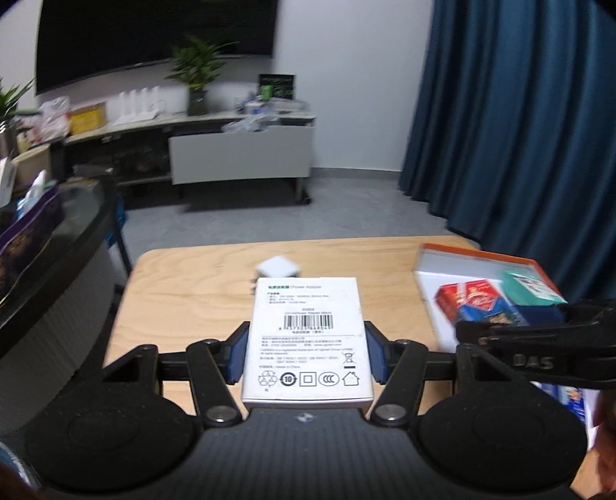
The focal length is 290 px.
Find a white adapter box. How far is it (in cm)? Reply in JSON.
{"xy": [307, 339], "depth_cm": 11.9}
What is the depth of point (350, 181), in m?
1.579
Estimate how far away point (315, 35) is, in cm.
104.9
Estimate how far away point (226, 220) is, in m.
1.114
